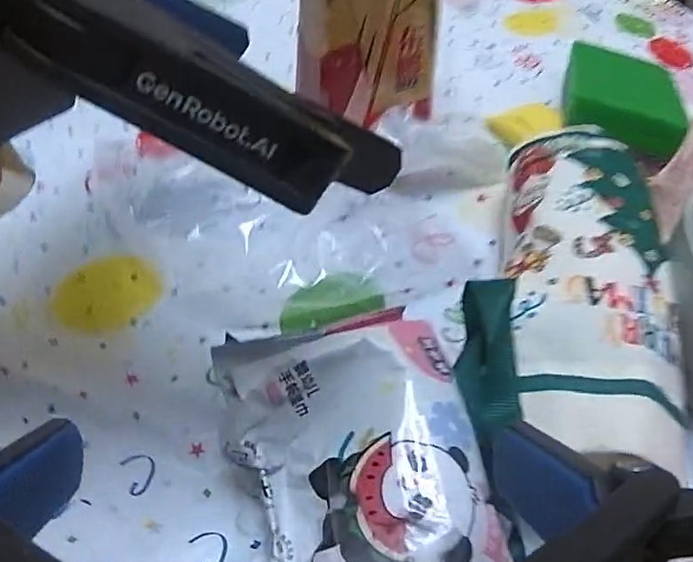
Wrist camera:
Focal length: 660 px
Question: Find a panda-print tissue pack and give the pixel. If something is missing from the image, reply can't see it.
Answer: (377,467)

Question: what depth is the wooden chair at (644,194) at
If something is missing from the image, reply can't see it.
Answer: can't see it

